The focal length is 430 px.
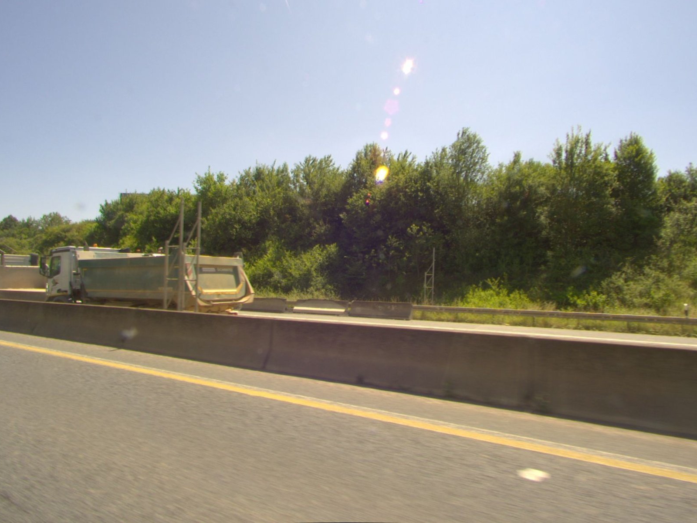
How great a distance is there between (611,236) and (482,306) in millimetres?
10177

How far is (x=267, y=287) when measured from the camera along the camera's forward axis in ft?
117

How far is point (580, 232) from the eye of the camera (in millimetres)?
28487

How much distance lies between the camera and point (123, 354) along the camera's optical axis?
7960 mm

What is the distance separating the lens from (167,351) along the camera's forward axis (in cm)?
816

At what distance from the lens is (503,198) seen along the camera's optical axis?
31661 mm

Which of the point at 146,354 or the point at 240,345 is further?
the point at 146,354

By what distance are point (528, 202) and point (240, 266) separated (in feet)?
77.3

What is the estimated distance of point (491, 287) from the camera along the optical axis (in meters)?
27.5

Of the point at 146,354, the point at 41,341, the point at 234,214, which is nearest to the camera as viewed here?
the point at 146,354

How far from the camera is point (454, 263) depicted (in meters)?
31.7

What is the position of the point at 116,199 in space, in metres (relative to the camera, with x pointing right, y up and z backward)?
(-35.08, 8.94, -64.52)

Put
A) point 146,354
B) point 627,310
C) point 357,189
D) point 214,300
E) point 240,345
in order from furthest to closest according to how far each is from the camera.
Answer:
point 357,189 > point 627,310 > point 214,300 > point 146,354 > point 240,345

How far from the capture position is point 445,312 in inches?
971

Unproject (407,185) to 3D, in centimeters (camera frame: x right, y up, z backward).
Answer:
(469, 579, -3386)

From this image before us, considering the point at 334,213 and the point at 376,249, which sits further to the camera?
the point at 334,213

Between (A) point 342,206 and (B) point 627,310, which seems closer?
(B) point 627,310

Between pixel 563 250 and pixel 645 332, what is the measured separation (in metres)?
10.9

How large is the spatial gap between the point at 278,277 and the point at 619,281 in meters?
24.0

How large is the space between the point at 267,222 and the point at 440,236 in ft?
63.8

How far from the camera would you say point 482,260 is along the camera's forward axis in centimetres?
3098

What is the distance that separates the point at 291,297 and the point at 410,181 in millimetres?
13542

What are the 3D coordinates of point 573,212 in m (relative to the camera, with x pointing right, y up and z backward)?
(14.27, 2.97, -27.40)
